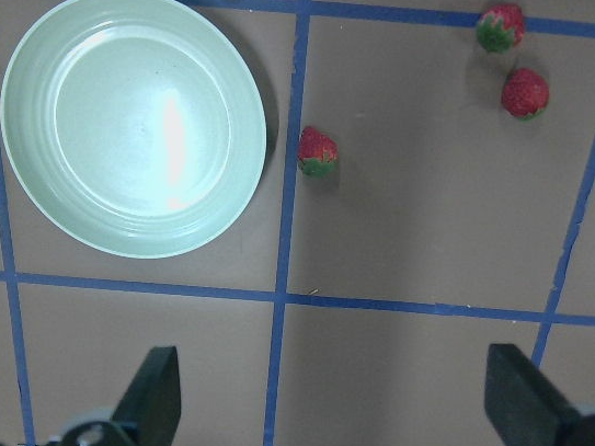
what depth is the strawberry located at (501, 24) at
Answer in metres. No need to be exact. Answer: approximately 0.34 m
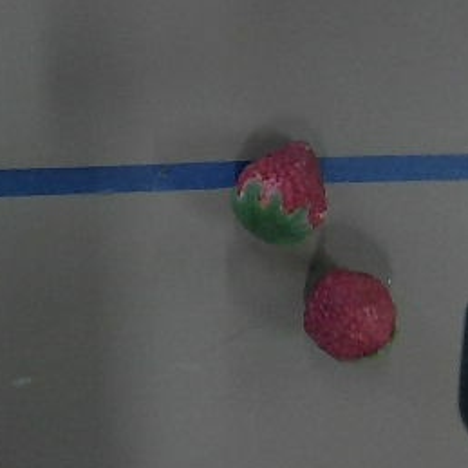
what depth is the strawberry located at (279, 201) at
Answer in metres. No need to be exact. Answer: approximately 0.28 m
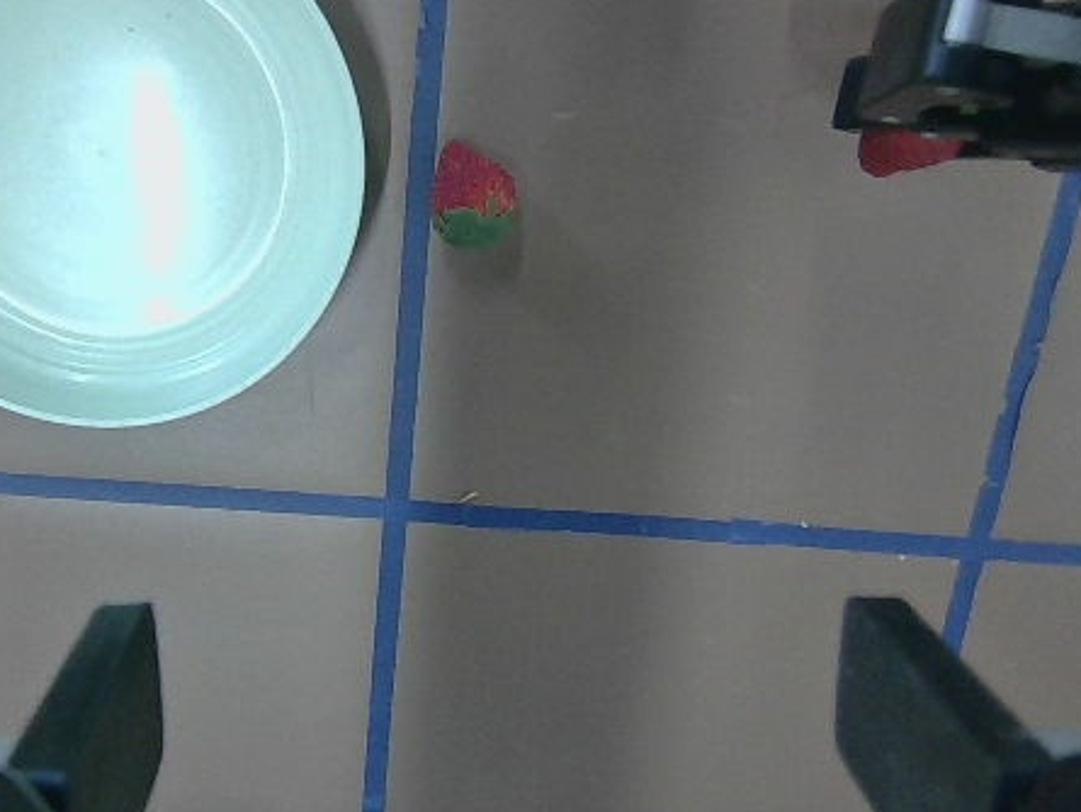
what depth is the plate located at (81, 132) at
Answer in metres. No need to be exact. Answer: approximately 0.41 m
